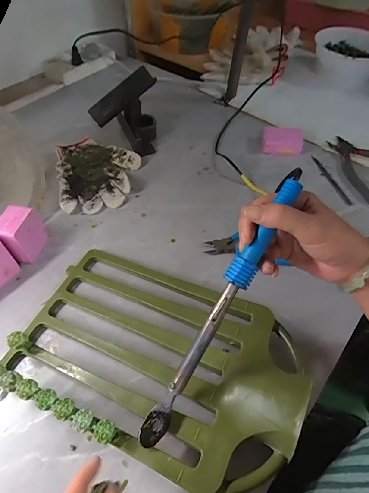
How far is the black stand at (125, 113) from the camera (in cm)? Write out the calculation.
Opposite edges: (141, 66), (141, 156)
True span ~ 17.6 cm
Apparent span = 156 - 66 = 90 px
Focal length ~ 320 px
Distance = focal length * true span / apparent span = 320 * 17.6 / 90 = 62.6 cm
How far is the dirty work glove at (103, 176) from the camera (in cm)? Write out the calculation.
Opposite edges: (56, 164), (141, 164)
True span ~ 15.9 cm
Apparent span = 141 - 56 = 85 px
Distance = focal length * true span / apparent span = 320 * 15.9 / 85 = 59.9 cm
